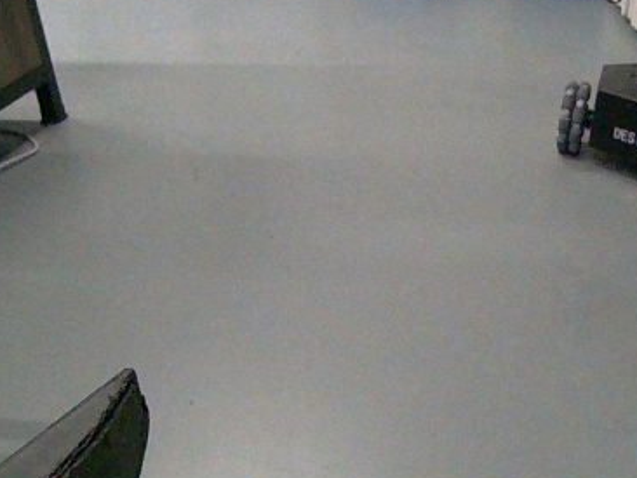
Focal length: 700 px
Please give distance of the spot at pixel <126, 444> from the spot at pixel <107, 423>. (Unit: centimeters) 0.7 cm
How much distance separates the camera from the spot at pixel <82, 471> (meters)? 0.082 m
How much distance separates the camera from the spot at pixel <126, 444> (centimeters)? 9.3 cm
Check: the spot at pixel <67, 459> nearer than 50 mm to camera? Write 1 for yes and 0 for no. 0
